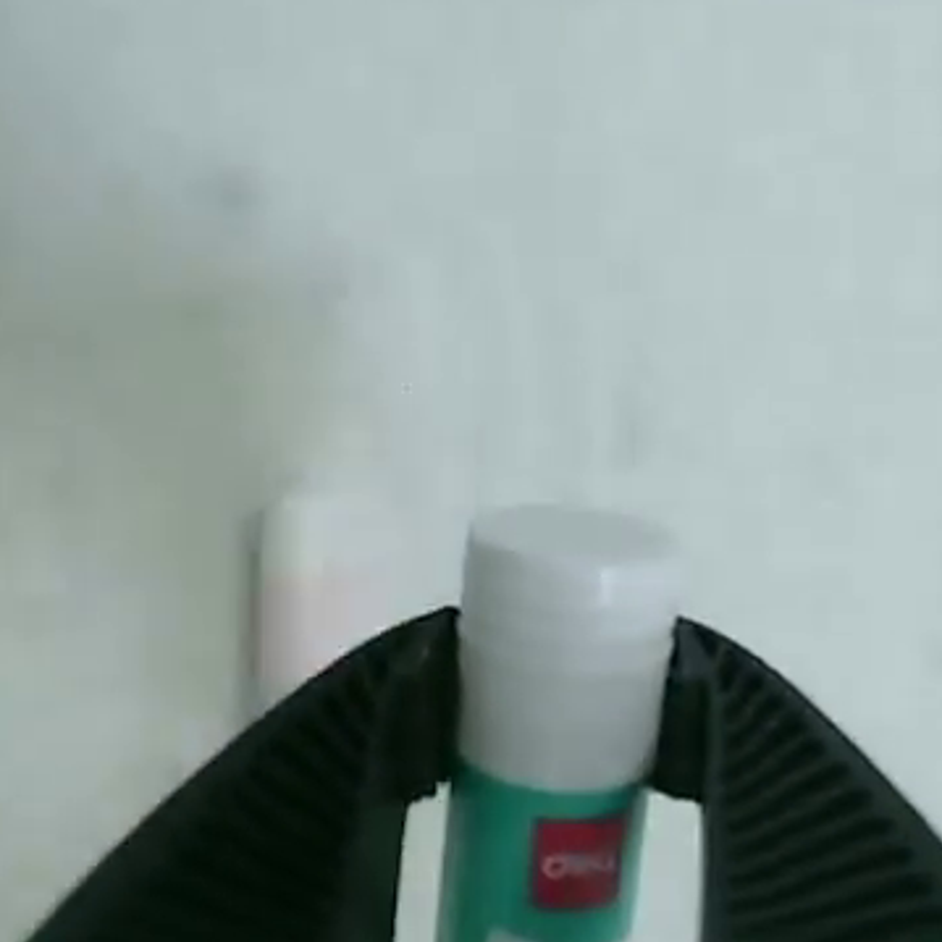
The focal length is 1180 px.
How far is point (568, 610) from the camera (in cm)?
11.7
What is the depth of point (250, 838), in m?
0.095
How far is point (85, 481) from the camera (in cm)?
19.3
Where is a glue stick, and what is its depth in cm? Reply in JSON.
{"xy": [568, 599], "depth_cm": 11.7}
